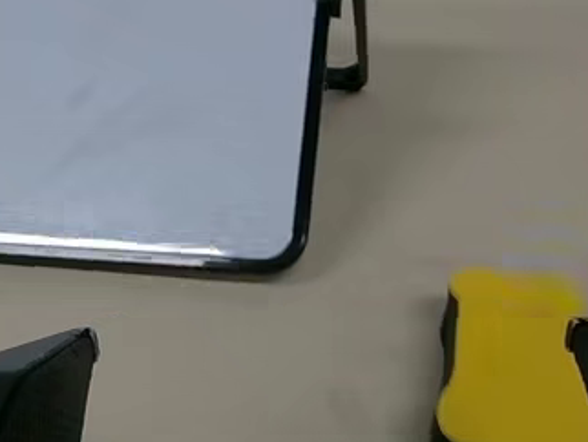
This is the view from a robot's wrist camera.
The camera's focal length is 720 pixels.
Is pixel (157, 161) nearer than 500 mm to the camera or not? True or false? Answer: true
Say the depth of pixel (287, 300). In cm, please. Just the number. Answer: 23.4
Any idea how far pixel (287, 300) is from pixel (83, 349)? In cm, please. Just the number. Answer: 14.1
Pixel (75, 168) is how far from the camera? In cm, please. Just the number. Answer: 24.4
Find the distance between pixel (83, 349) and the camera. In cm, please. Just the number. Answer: 9.6
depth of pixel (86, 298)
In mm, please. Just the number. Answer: 233
